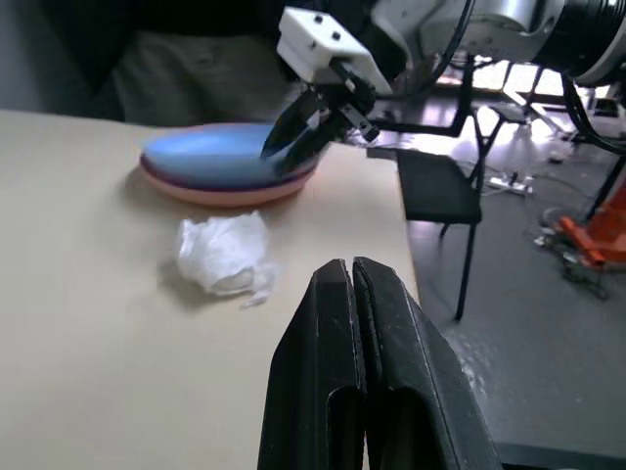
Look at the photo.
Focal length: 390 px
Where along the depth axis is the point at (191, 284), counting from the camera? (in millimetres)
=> From where the picture was taken, the point at (191, 284) is about 281 mm away.
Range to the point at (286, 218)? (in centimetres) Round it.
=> From the lens, the point at (286, 218) is about 35 cm away.
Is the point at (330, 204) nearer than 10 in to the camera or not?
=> No.
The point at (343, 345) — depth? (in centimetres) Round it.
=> The point at (343, 345) sits 6 cm from the camera.
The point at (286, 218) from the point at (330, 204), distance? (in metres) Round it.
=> Between the point at (286, 218) and the point at (330, 204), the distance is 0.05 m.
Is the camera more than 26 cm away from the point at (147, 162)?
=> Yes.
